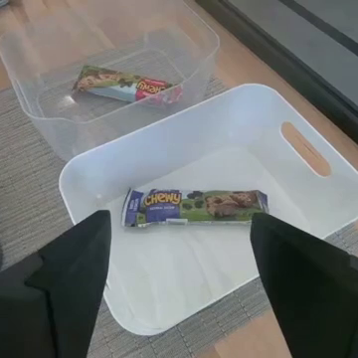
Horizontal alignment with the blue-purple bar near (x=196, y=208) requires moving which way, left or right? Right.
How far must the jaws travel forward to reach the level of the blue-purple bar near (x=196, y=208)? 6.4 in.
